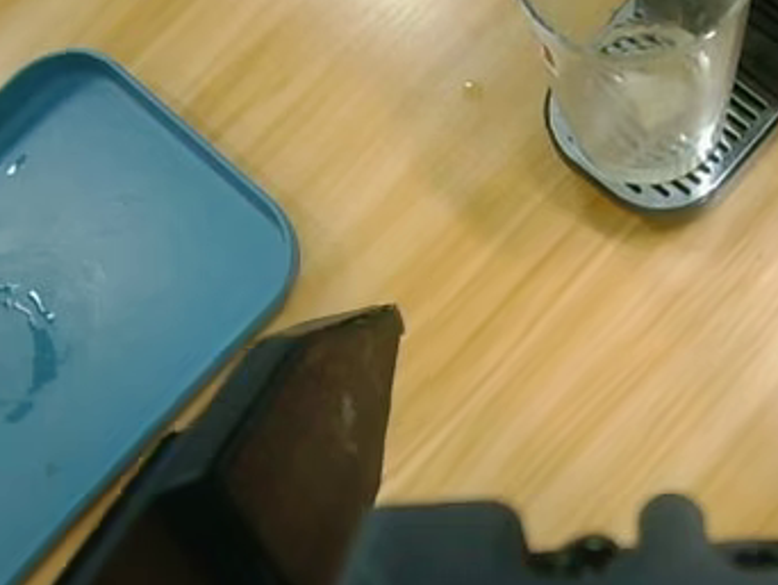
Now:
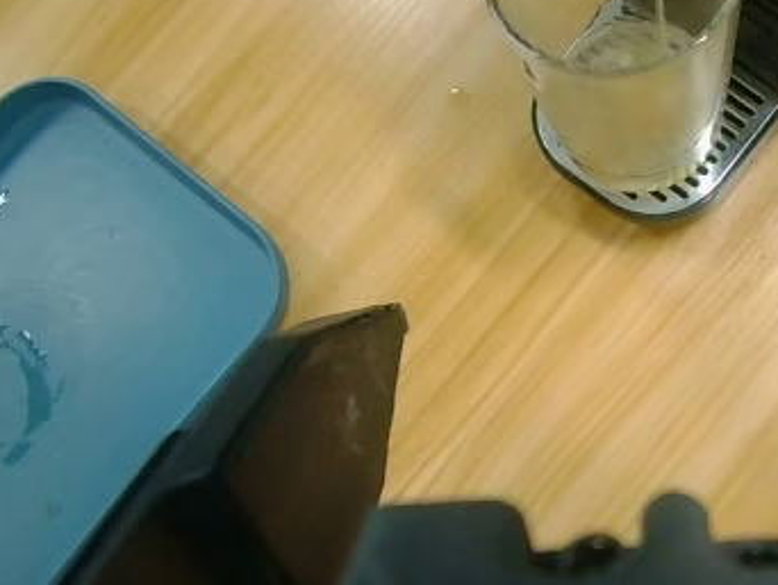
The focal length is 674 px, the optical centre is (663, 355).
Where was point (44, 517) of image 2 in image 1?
[42, 476]
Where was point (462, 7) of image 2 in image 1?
[481, 5]
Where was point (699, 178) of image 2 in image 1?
[701, 176]
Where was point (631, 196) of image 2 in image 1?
[635, 189]
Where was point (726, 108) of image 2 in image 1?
[729, 111]
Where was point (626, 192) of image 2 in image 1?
[631, 184]
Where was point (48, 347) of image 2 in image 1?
[58, 310]
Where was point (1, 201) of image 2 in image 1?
[17, 166]
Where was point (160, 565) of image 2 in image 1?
on the gripper
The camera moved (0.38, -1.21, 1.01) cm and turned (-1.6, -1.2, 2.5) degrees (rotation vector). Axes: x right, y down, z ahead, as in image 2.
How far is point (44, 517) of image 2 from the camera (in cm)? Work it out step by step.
Match in image 1: (42, 476)
Lens distortion: too large to triangulate
Estimated depth ≈ 26.5 cm
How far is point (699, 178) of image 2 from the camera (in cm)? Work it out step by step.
Match in image 1: (701, 176)
Lens distortion: small
With the camera's turn undone = (701, 176) rotated by (1.6, 1.2, -2.5) degrees = (707, 154)
Parallax in y = 154 - 178 = -24 px
Pixels from centre = 154 - 355 = -201 px
Depth = (focal length × move down - pixels from centre × move ahead) / parallax = (674 × (-1.21) - (-201) × 1.01) / (-24) = (-815.54 - (-203.01)) / (-24) = -612.53 / (-24) = 25.5 cm
